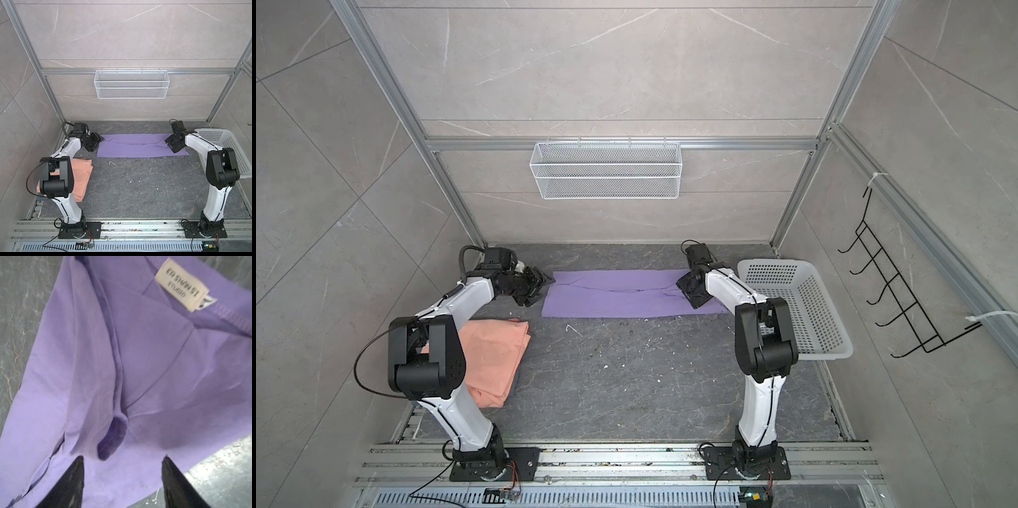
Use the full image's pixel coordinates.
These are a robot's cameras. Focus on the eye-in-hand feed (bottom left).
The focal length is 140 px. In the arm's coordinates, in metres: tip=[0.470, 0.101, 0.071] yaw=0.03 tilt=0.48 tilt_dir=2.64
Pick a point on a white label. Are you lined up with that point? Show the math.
White label: pixel (181, 286)
Spot straight below the gripper: (143, 424)
Offset right in the picture ≈ 0.026 m
Offset up in the picture ≈ 0.111 m
Picture right, in the arm's axes = (cos(yaw), sin(yaw)) = (cos(0.03), sin(0.03)) = (1.000, 0.030)
Picture up, in the arm's axes = (-sin(yaw), cos(yaw)) = (-0.030, 1.000)
Move = offset right * picture right + offset up * picture up = 0.026 * (1.000, 0.030) + 0.111 * (-0.030, 1.000) = (0.023, 0.112) m
New position = tip + move = (0.470, 0.101) + (0.023, 0.112) = (0.493, 0.213) m
Distance to move = sqrt(0.023^2 + 0.112^2) = 0.114 m
Lined up (within 0.02 m)? 0.114 >= 0.02, so no
